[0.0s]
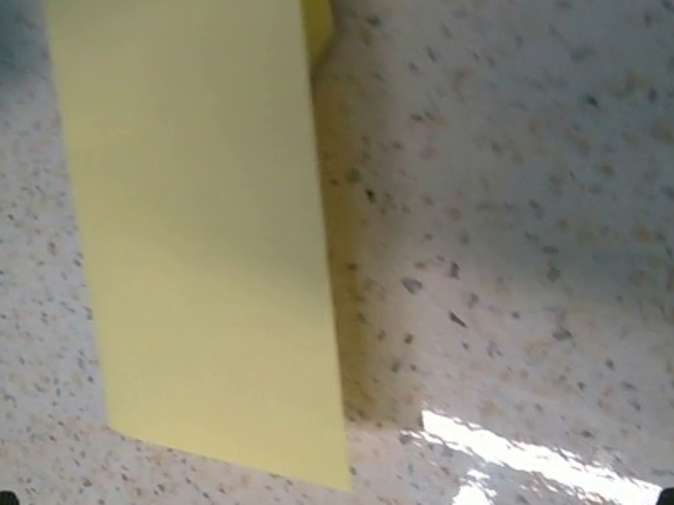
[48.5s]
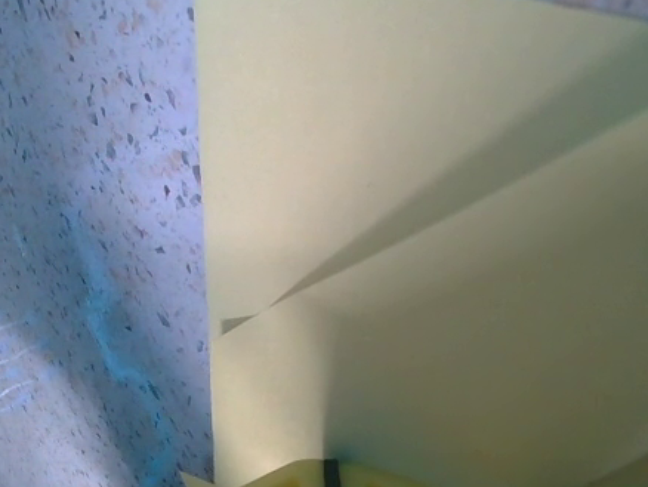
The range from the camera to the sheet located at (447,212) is 61 mm.
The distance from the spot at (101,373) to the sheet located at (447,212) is 132 mm.
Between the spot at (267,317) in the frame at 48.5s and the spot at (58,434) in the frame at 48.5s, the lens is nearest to the spot at (267,317) in the frame at 48.5s.
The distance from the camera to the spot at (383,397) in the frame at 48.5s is 77 mm.
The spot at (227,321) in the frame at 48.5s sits 100 mm from the camera.
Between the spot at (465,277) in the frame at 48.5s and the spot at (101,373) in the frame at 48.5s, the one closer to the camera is the spot at (465,277) in the frame at 48.5s.
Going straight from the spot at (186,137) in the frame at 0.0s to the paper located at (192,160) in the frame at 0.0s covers 6 mm.
